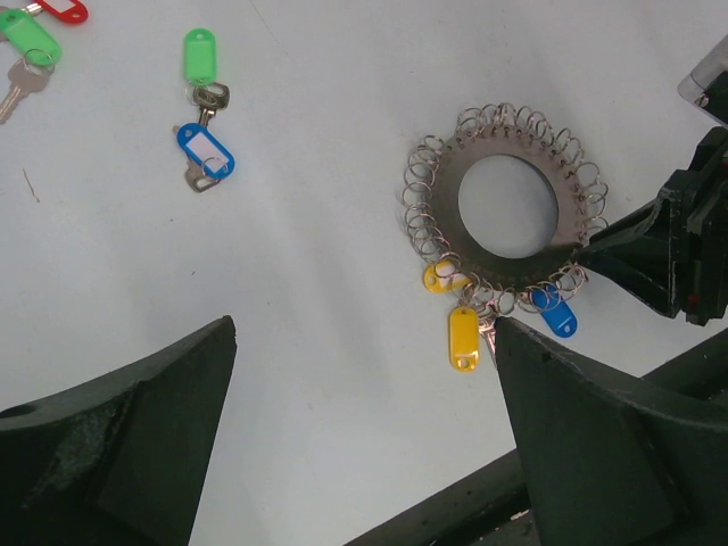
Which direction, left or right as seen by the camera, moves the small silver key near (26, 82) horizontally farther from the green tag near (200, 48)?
Left

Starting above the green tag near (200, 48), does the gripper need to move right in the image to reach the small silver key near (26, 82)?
No

